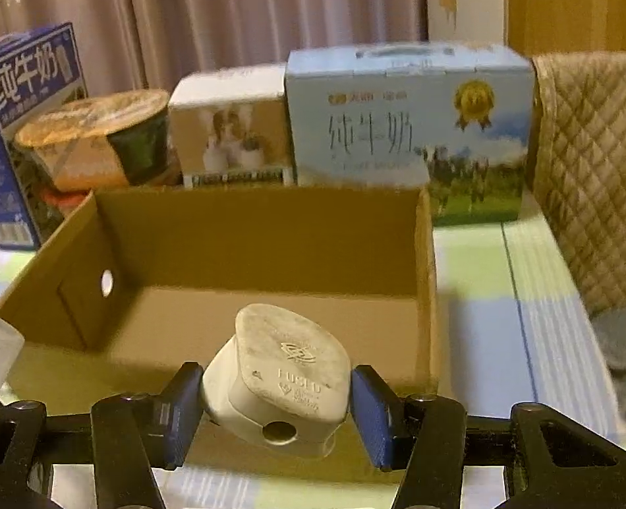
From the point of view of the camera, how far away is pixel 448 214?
581 millimetres

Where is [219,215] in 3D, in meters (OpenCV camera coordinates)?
(-0.090, -0.037, 0.466)

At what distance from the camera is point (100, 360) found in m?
0.284

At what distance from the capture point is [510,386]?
397 millimetres

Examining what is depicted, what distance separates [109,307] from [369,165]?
32.8cm

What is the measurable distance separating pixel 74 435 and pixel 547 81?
645 millimetres

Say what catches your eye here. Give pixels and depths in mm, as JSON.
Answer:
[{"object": "white plug", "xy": [279, 382], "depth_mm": 120}]

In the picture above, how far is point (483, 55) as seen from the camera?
1.676ft

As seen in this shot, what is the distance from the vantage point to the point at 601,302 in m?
0.708

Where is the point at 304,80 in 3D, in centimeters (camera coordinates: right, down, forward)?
(-0.8, -17.9, 48.8)

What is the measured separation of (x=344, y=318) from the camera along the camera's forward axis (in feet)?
1.583

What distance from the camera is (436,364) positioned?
0.871 feet

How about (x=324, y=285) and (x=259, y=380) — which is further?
(x=324, y=285)

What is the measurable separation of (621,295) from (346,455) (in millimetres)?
625

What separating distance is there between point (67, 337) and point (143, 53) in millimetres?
1227

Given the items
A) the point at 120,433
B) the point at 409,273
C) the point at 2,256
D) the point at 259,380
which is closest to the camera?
the point at 120,433

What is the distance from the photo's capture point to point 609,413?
356 mm

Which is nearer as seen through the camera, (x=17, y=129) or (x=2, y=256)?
(x=17, y=129)
